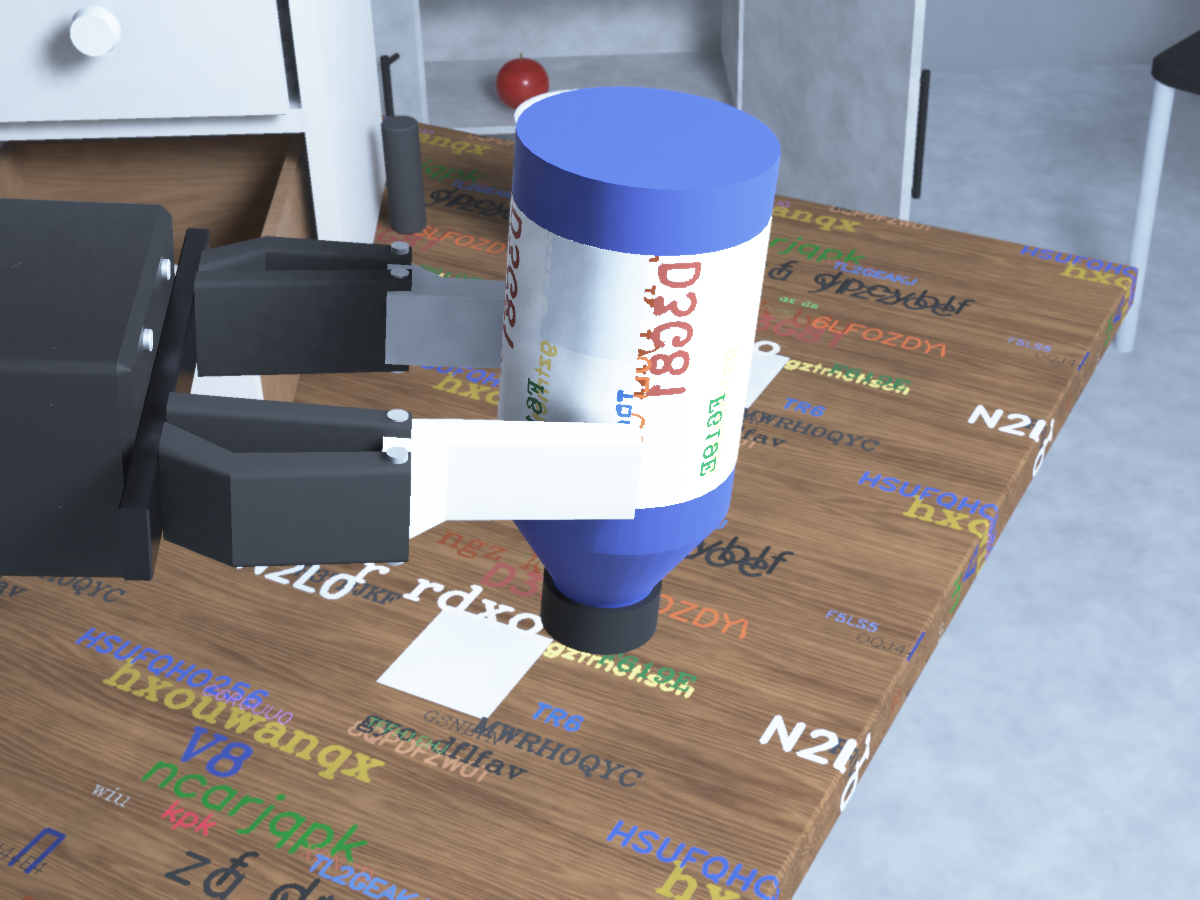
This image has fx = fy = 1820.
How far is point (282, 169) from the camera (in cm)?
110.1
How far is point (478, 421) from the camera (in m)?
0.395
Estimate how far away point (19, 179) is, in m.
1.147
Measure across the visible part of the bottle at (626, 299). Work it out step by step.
True size ≈ 13.8 cm
Opposite edges: (579, 650), (655, 89)
Size in the image = √((655 − 579)² + (650 − 89)²) = 566 px
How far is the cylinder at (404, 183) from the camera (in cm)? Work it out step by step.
True size ≈ 8.3 cm
Opposite edges: (398, 116), (410, 233)
Size in the image = √((410 − 398)² + (233 − 116)²) = 118 px
Depth = focal length × true size ÷ size in the image = 1820 × 8.3 ÷ 118 = 128.0 cm
